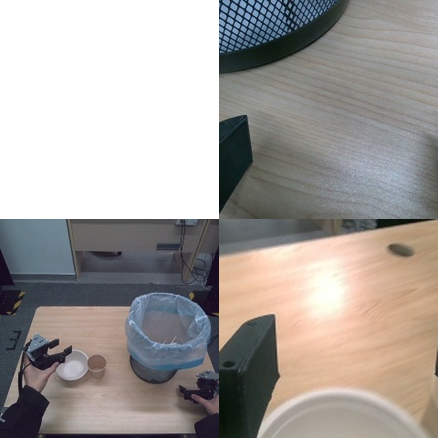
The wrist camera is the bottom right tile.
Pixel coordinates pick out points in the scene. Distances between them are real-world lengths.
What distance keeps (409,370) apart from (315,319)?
125mm

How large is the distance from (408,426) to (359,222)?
6.602 feet

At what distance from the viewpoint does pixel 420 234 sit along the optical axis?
0.59 metres

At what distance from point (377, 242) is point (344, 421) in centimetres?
40.1

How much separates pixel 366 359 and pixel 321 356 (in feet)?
0.16

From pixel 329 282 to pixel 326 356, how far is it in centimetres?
14.5

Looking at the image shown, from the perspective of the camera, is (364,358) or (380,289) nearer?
(364,358)

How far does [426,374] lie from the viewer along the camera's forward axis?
311 mm

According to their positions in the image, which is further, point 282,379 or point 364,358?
point 364,358

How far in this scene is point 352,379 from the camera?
29.5 centimetres

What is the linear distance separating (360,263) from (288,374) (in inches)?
10.15

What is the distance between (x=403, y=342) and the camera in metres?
0.34

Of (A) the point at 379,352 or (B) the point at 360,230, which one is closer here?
(A) the point at 379,352

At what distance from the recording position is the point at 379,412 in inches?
8.63

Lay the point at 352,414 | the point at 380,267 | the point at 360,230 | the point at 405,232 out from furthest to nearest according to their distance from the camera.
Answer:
the point at 360,230, the point at 405,232, the point at 380,267, the point at 352,414

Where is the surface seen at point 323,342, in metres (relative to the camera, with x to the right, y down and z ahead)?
(-0.005, 0.016, 0.329)

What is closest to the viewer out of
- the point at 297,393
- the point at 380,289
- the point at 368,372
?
the point at 297,393

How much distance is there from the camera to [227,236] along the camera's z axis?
1703 mm

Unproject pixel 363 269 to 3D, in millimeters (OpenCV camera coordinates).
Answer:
(56, -94, 458)

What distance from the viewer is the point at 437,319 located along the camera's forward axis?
15.08 inches

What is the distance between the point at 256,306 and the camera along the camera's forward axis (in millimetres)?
360

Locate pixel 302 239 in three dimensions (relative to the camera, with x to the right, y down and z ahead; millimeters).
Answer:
(-162, -561, 1785)

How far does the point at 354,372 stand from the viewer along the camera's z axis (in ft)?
0.99
